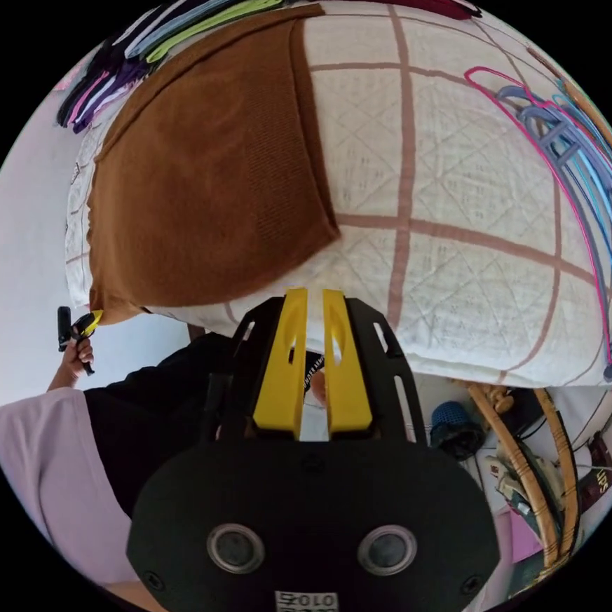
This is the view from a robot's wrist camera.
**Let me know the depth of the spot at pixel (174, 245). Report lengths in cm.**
about 22.9 cm

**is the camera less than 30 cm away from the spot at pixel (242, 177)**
yep

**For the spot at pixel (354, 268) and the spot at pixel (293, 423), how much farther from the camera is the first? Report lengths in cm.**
about 13.3 cm

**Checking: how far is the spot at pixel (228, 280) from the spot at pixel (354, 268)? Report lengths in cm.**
about 14.6 cm

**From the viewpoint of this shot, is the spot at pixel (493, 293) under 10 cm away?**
nope

